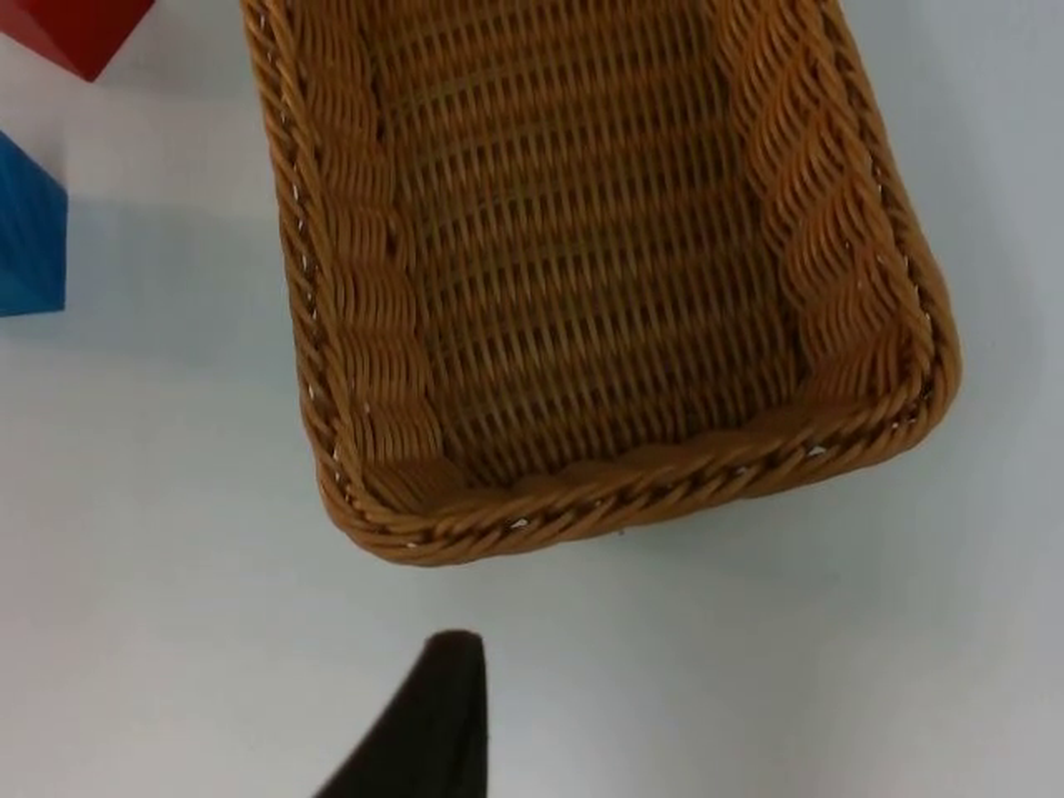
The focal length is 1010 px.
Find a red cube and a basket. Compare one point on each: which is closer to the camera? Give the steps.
Red cube: pixel (75, 25), depth ≈ 38.1 cm
Basket: pixel (632, 489), depth ≈ 28.9 cm
Comparison: 28.9 < 38.1
Closer: basket
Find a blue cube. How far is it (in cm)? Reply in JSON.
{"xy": [25, 233], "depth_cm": 36.0}
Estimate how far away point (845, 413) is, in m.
0.30
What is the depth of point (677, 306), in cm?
35.8
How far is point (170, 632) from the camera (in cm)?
35.0
